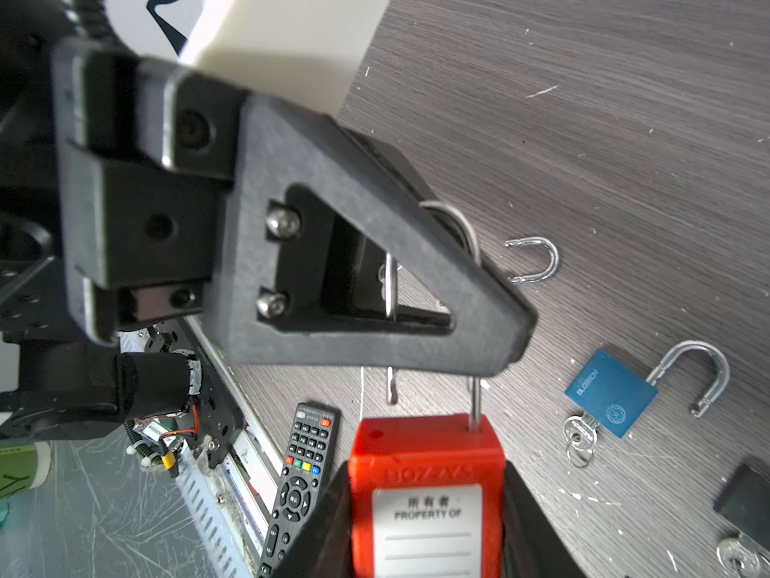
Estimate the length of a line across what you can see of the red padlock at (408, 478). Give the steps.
Actual size ≈ 3.7 cm
Edge pixels: (350, 478), (503, 478)
Size in pixels = 503 - 350 = 153 px
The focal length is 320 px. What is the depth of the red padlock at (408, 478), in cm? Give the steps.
Depth = focal length * actual size / size in pixels = 320 * 3.7 / 153 = 7.7 cm
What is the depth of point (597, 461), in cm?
19.9
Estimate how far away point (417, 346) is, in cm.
8.2
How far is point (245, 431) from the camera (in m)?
0.332
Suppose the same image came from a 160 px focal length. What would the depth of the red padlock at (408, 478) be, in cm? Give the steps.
Depth = focal length * actual size / size in pixels = 160 * 3.7 / 153 = 3.9 cm
